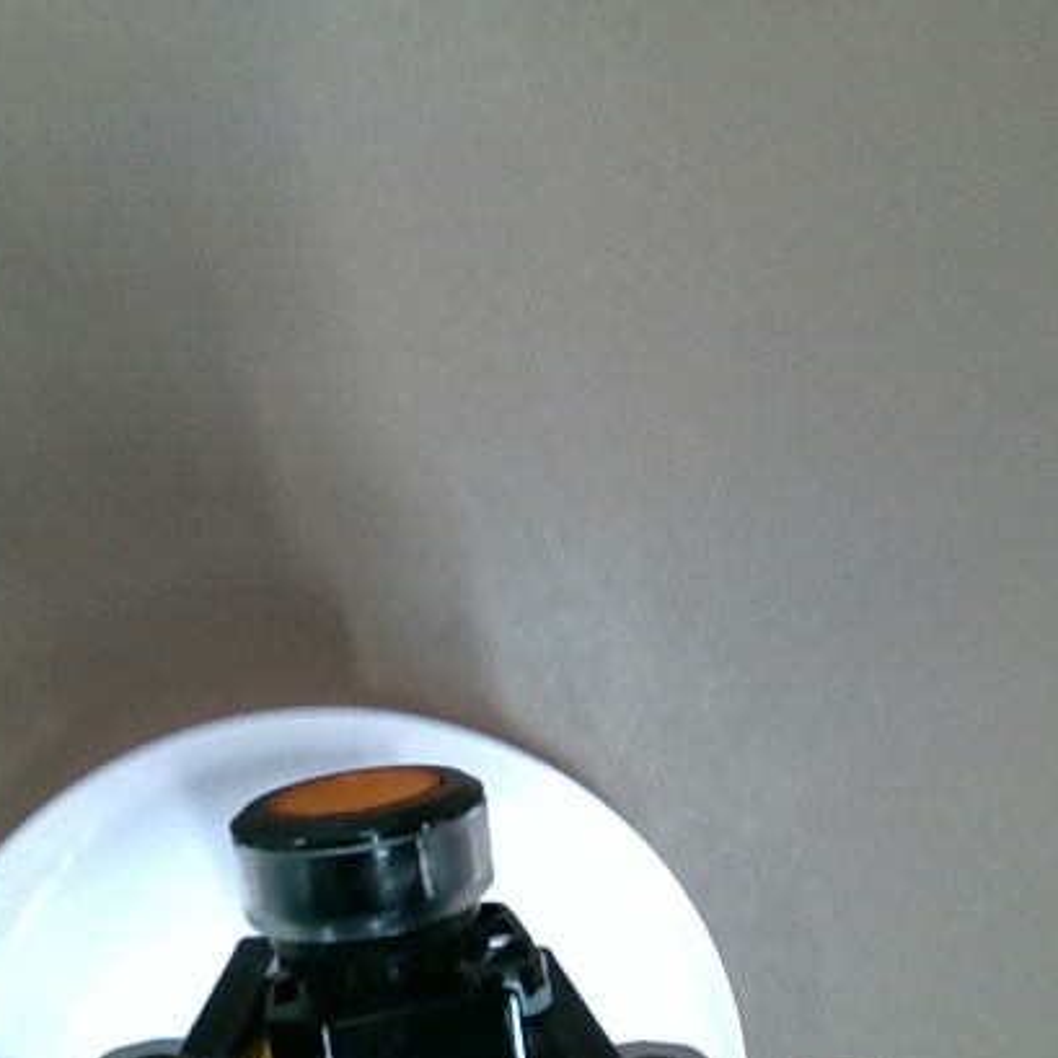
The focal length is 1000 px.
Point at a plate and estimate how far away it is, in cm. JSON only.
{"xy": [76, 932], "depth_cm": 22.0}
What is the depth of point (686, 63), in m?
0.222
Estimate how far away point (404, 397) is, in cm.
22.3
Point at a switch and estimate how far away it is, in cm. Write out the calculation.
Location: (363, 873)
Edges: (267, 1020), (524, 994)
Apparent size = √((524 - 267)² + (1020 - 994)²) = 258 px
True size ≈ 3.4 cm
Depth = focal length × true size / apparent size = 1000 × 3.4 / 258 = 13.2 cm
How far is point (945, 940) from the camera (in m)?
0.244
